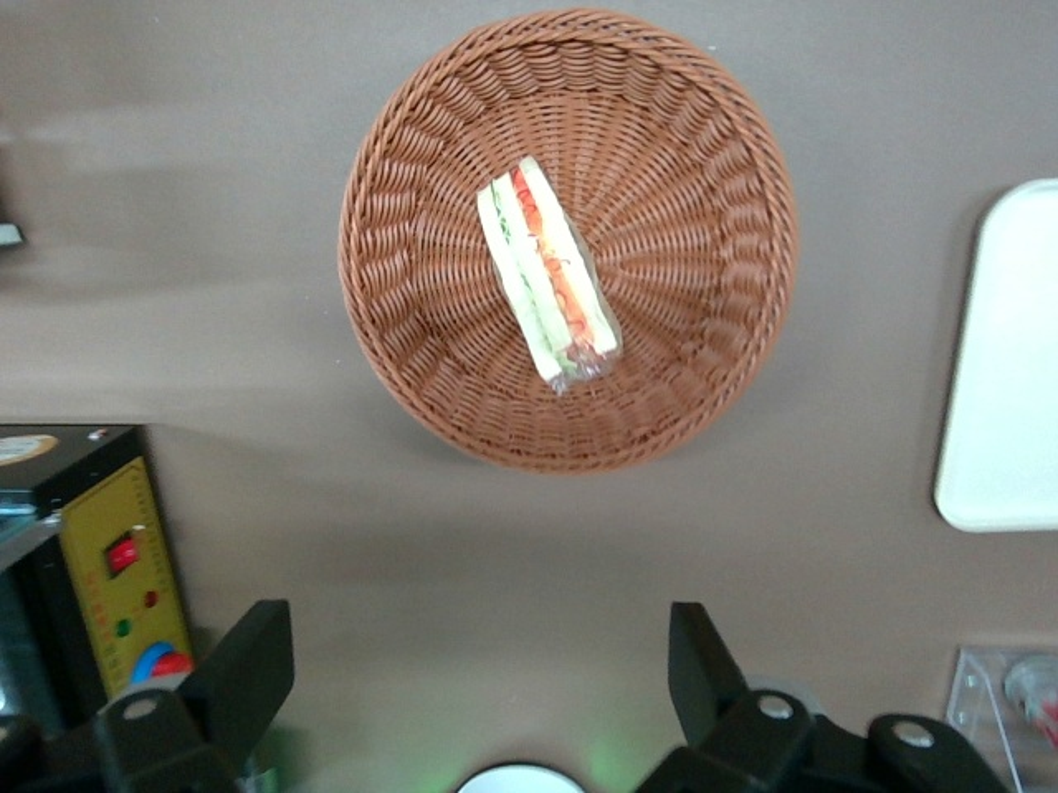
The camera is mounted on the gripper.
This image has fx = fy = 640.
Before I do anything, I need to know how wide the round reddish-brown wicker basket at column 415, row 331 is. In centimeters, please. 28.6 centimeters
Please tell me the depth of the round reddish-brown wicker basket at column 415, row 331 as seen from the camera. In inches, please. 18.2 inches
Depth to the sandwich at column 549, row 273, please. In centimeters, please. 37.3 centimeters
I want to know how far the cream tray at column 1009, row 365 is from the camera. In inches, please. 18.6 inches
